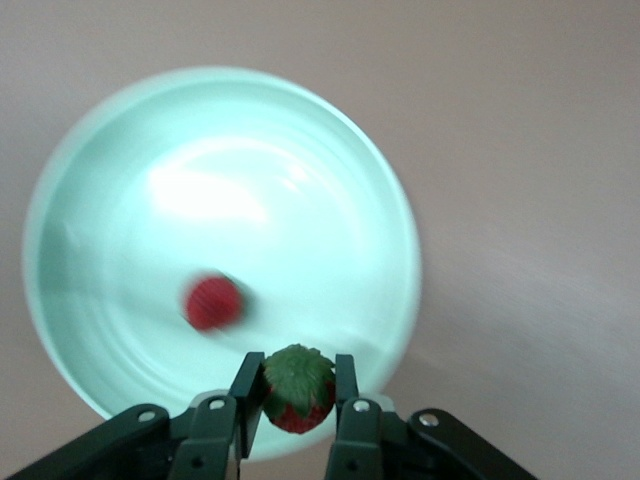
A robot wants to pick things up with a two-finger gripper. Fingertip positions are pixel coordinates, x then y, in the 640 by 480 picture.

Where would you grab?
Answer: [[191, 260], [242, 337]]

